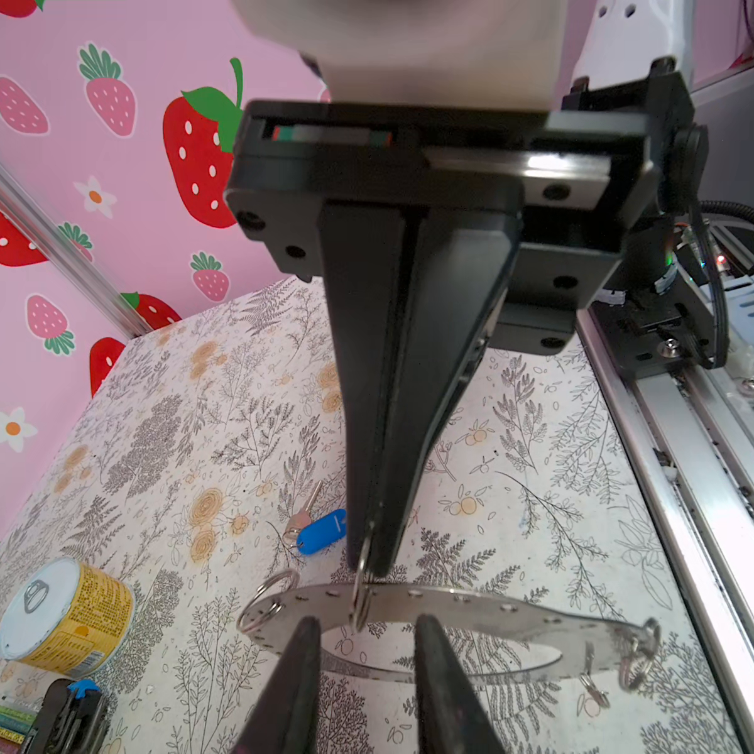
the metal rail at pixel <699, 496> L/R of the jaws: right
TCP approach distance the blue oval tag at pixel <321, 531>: 20 centimetres
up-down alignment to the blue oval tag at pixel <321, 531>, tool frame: 16 centimetres down
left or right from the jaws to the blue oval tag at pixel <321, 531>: left
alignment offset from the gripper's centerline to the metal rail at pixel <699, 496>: 20 centimetres right / 7 centimetres down
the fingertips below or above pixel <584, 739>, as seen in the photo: above
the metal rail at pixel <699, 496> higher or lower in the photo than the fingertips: higher
